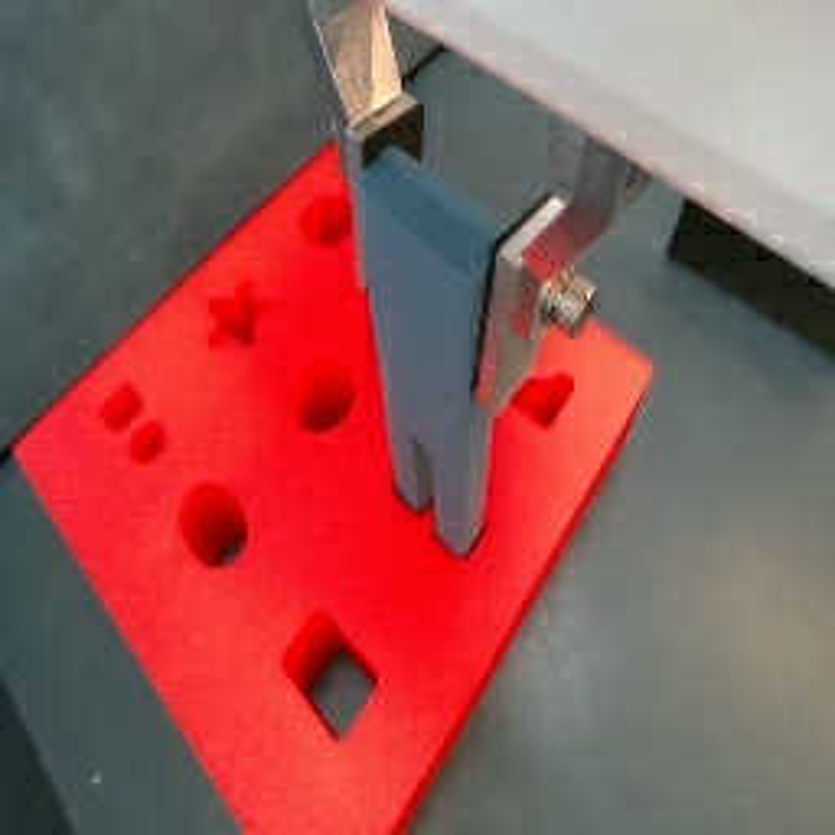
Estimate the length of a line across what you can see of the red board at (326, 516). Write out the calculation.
Physical span ≈ 23.5 cm
Edge pixels: (99, 366), (510, 637)
Span in the image = √((510 - 99)² + (637 - 366)²) = 492 px
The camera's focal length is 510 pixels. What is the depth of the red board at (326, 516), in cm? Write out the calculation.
Distance from the camera = focal length × physical span / span in the image = 510 × 23.5 / 492 = 24.4 cm
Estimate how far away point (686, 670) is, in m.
0.239
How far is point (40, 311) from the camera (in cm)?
31.5
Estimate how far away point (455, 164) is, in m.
0.400
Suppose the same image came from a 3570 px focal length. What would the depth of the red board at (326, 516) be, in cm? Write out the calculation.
Distance from the camera = focal length × physical span / span in the image = 3570 × 23.5 / 492 = 170.5 cm
